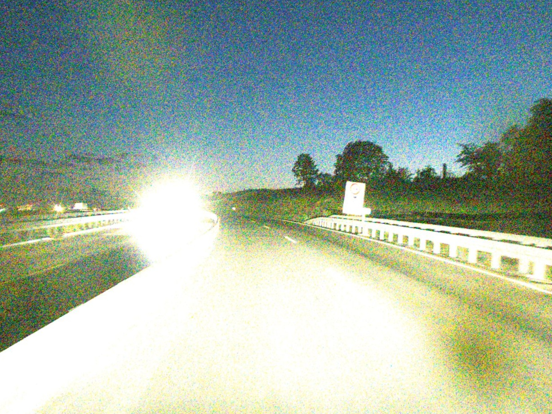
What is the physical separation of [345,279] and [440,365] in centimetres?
807

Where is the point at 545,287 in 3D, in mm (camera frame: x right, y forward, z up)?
(5388, 14381, -1532)

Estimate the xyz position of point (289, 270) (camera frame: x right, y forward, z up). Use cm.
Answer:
(32, 1701, -143)

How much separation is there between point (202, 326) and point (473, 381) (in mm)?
3926

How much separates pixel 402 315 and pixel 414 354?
2.64 m

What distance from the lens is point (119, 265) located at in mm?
17844

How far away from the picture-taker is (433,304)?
37.0 feet

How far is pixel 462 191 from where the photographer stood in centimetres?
5234

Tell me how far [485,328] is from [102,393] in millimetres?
5185

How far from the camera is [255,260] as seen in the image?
20.0m

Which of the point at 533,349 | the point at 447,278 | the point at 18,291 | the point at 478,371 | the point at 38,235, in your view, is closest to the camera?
the point at 478,371

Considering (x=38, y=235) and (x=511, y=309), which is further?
(x=38, y=235)

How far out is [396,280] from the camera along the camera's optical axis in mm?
15110

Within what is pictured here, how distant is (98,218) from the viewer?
41815mm

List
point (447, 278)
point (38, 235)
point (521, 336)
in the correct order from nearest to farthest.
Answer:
point (521, 336)
point (447, 278)
point (38, 235)

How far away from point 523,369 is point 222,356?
295cm

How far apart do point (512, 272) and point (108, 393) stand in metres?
14.1

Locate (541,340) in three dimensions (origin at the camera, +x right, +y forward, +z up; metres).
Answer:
(3.08, 8.36, -1.48)

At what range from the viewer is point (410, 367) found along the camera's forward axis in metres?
6.91

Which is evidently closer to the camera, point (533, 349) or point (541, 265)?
point (533, 349)

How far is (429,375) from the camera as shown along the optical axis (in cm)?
658

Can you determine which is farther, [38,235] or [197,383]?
[38,235]

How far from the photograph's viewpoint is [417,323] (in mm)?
9512
